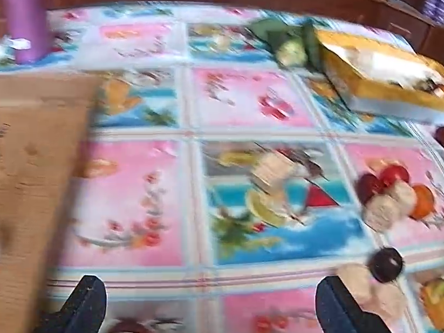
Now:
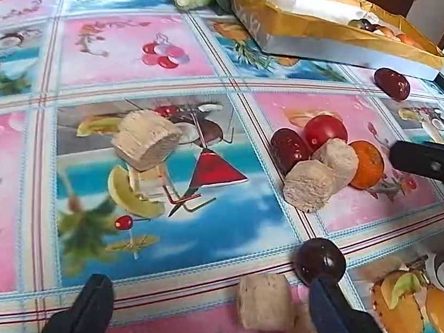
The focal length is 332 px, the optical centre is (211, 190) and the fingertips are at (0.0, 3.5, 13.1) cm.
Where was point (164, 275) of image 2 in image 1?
[287, 263]
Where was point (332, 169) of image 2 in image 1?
[397, 203]
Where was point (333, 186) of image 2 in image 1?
[397, 214]
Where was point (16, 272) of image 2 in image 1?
[182, 253]
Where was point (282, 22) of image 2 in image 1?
[365, 87]
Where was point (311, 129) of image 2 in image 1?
[384, 173]
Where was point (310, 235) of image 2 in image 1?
[381, 247]
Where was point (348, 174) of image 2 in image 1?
[409, 207]
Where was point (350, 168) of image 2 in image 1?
[410, 203]
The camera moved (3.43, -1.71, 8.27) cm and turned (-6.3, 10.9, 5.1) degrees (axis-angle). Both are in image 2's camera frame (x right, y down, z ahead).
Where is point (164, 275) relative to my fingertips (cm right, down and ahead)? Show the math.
In image 1: (287, 263)
Lens distortion: too large to triangulate
Depth by eye ≈ 15.1 cm
Right of the camera = (x − centre x) × depth / focal length = (164 − 211) × 15.1 / 332 = -2.1 cm
Down from the camera = (y − centre y) × depth / focal length = (275 − 190) × 15.1 / 332 = 3.9 cm
From the fingertips = (right, down, depth) − fingertips = (-2.1, 3.9, 15.1) − (0.0, 3.5, 13.1) = (-2.1, 0.4, 2.0) cm
Is that point where the fingertips would close? no
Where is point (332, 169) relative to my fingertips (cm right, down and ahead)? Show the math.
In image 1: (397, 203)
Lens distortion: too large to triangulate
Depth by eye ≈ 18.1 cm
Right of the camera ≈ 6.9 cm
Down from the camera ≈ -1.2 cm
From the fingertips = (right, down, depth) − fingertips = (6.9, -1.2, 18.1) − (0.0, 3.5, 13.1) = (6.9, -4.7, 5.0) cm
Is that point where the fingertips would close? no
